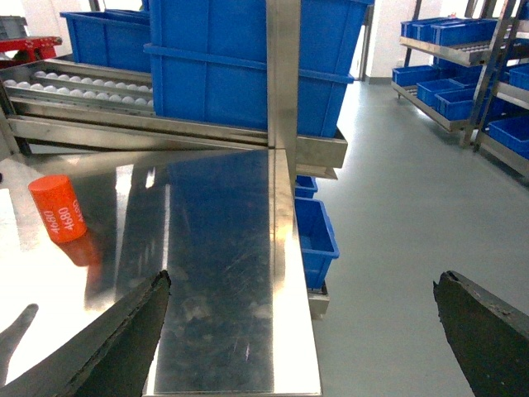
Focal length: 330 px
How far do I shift left or right to line up with the capacitor? Answer: left by 29.3 centimeters
how much further forward from the fingertips to the capacitor Answer: roughly 29.0 centimeters
